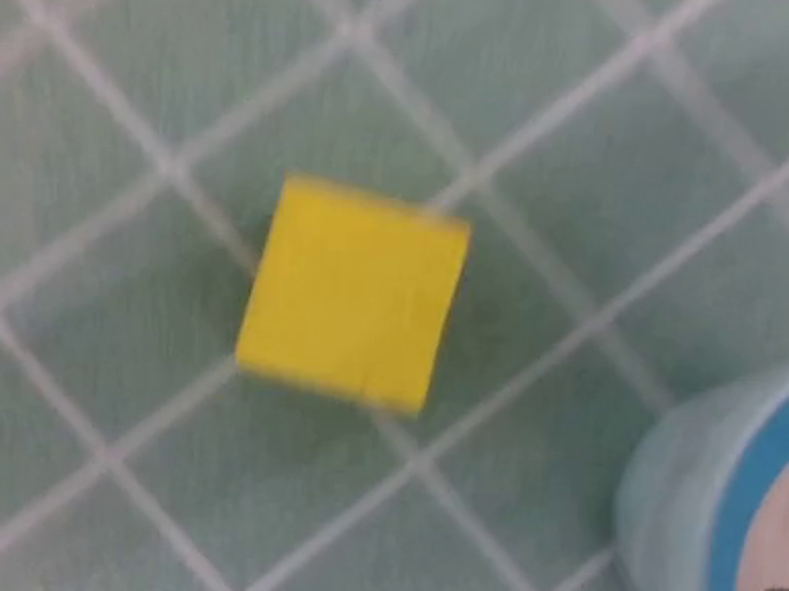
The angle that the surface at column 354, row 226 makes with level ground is 1 degree.
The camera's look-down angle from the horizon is 80 degrees.
